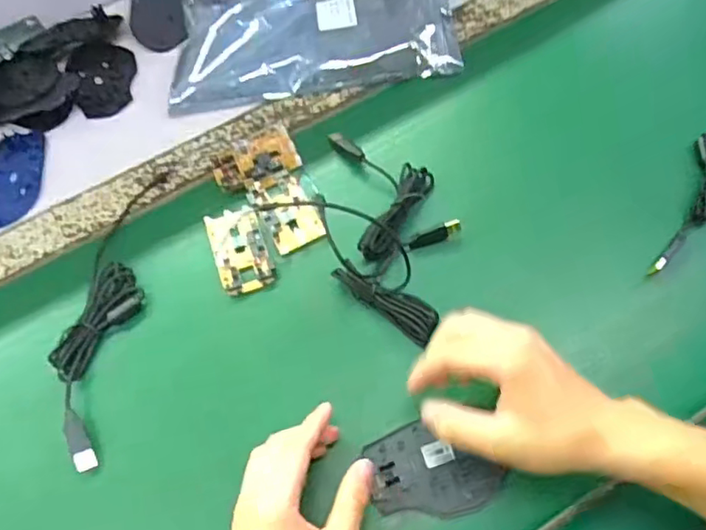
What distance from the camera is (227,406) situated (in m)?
0.489

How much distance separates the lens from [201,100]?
622 millimetres

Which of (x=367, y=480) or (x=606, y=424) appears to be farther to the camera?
(x=367, y=480)

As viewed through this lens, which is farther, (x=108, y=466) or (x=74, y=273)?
(x=74, y=273)

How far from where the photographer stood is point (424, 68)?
615 millimetres

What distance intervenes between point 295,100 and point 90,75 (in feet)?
0.766

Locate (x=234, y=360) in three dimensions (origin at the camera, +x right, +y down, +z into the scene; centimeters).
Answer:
(-9.9, 8.0, 50.0)

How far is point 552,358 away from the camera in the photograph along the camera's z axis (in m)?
0.376

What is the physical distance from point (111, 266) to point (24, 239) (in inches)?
3.93

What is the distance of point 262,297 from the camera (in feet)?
1.693

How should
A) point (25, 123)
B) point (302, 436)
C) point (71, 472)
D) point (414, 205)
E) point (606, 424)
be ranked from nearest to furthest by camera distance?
point (606, 424)
point (302, 436)
point (71, 472)
point (414, 205)
point (25, 123)

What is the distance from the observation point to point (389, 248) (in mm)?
506

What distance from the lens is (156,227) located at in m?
0.550

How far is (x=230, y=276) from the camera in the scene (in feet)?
1.704

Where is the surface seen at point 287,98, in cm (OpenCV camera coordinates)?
(-6.8, -17.2, 61.5)

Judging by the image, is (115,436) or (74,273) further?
(74,273)

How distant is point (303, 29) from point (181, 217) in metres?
0.257

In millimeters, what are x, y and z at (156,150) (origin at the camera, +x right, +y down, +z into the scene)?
(-197, -115, 602)

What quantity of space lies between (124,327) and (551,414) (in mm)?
349

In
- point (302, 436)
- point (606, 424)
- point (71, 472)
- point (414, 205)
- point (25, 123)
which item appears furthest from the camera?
point (25, 123)

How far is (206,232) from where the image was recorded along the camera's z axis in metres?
0.540

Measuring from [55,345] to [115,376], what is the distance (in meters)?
0.056

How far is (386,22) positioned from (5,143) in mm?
417
